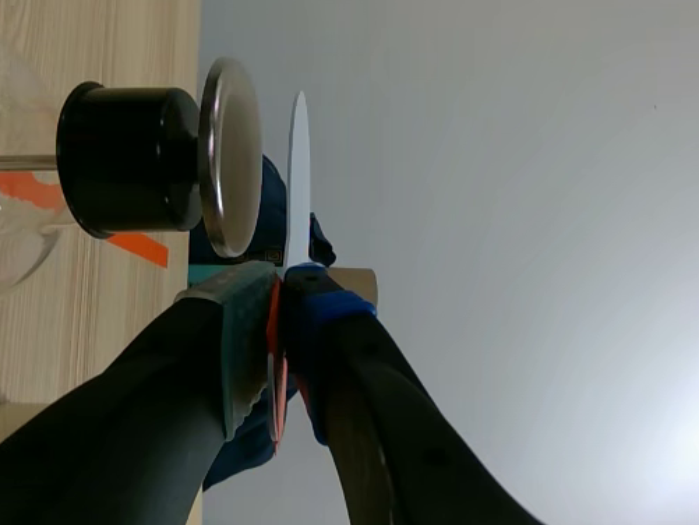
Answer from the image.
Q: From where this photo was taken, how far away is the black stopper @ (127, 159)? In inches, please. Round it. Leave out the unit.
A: 5
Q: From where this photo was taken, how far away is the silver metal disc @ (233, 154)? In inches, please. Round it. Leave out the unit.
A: 5
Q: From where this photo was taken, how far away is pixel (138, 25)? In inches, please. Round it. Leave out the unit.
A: 18
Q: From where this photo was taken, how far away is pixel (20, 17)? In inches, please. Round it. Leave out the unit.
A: 12
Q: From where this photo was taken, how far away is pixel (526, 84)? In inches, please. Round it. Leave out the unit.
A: 40
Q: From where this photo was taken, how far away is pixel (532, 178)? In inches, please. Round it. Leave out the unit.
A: 44
